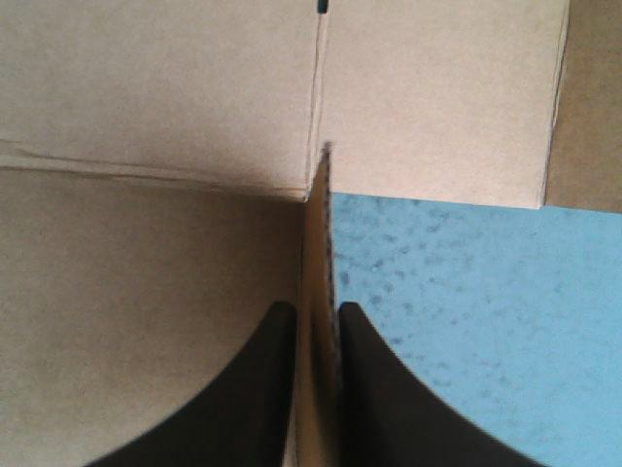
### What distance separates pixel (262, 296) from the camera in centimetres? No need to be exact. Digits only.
17

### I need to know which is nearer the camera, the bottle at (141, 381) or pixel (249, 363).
No bottle in view.

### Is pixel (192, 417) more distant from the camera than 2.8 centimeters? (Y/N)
Y.

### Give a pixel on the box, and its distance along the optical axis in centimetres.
(146, 87), 15 centimeters

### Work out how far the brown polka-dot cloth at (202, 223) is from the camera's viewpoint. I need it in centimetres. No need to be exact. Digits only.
Not visible.

